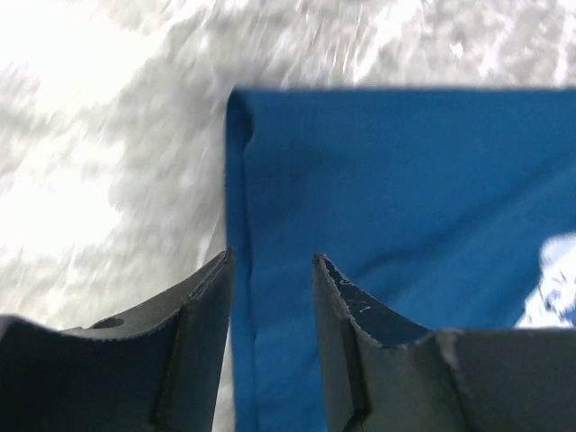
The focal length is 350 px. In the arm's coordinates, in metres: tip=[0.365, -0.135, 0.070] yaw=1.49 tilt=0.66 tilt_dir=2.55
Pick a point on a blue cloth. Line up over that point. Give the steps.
Blue cloth: at (433, 193)
Going straight down, the gripper lands at: (243, 222)
Offset right in the picture ≈ 0.129 m
Offset up in the picture ≈ 0.007 m
Picture right, in the arm's axes = (cos(yaw), sin(yaw)) = (cos(1.49), sin(1.49)) = (0.081, 0.997)
Picture up, in the arm's axes = (-sin(yaw), cos(yaw)) = (-0.997, 0.081)
Move = offset right × picture right + offset up × picture up = 0.129 × (0.081, 0.997) + 0.007 × (-0.997, 0.081) = (0.003, 0.129) m
New position = tip + move = (0.365, -0.135) + (0.003, 0.129) = (0.368, -0.006) m
Length of the move = √(0.003² + 0.129²) = 0.129 m
Lined up before moving (within 0.02 m)? 0.129 ≥ 0.02, so no
